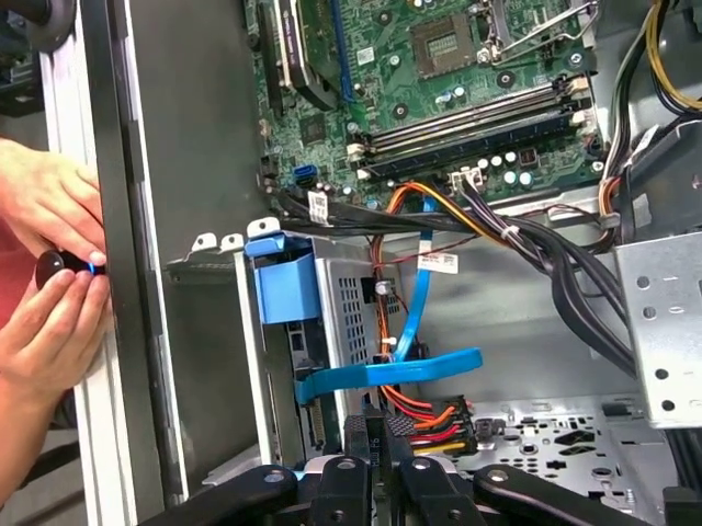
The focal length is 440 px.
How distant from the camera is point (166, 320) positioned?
209 millimetres

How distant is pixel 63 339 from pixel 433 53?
1.341 ft

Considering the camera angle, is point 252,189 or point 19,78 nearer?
point 252,189

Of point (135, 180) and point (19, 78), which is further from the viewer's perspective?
point (19, 78)

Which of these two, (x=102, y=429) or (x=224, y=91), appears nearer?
(x=224, y=91)

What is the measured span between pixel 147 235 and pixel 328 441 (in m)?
0.131

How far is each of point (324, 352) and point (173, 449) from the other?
87mm

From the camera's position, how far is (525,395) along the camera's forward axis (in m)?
0.304

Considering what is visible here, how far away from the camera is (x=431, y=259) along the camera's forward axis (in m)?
0.267

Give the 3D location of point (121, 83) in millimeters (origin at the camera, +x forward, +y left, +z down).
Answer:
(218, 115, -93)

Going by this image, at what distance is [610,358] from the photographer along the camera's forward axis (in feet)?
0.584

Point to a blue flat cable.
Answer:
[395, 373]

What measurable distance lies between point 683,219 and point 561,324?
0.137m

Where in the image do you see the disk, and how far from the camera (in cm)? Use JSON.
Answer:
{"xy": [349, 307], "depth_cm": 22.5}

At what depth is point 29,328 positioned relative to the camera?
396mm

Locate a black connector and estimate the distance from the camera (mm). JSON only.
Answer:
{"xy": [462, 419], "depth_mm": 184}

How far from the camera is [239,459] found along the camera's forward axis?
24.3cm

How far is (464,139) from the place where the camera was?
275 millimetres

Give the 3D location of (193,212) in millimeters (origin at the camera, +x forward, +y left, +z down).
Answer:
(270, 96, -35)

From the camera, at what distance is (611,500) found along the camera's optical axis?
0.178m
